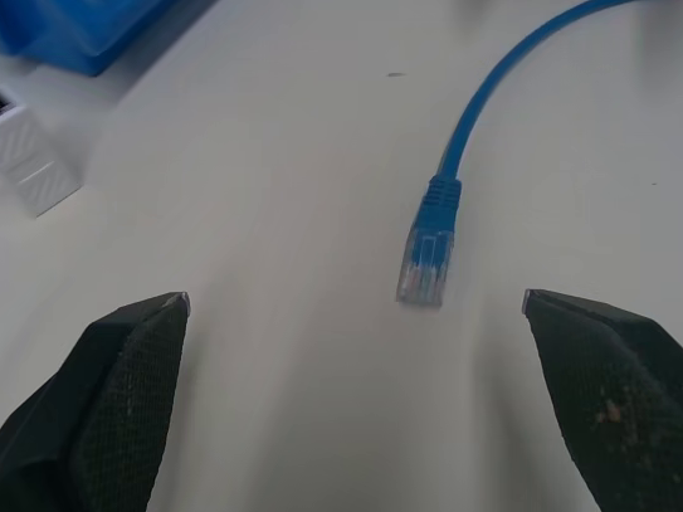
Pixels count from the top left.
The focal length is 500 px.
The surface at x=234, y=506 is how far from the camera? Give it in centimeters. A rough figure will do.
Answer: approx. 11 centimeters
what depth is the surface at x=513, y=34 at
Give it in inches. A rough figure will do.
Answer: approx. 8 inches
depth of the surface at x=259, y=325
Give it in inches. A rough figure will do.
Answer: approx. 5 inches
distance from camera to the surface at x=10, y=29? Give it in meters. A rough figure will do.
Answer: approx. 0.18 meters
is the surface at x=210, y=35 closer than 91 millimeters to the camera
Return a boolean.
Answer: false
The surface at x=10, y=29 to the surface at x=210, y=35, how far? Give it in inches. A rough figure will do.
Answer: approx. 3 inches
